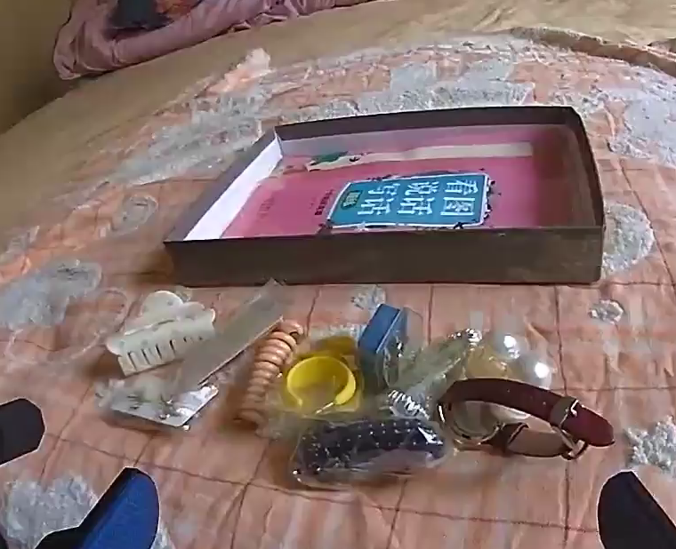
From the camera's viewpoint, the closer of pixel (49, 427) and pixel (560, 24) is pixel (49, 427).
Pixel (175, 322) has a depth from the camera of 33.8 cm.
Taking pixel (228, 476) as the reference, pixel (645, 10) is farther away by 70.6 cm.
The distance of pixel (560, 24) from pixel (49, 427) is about 103.5 cm.
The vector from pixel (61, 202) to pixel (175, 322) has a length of 42.8 cm.
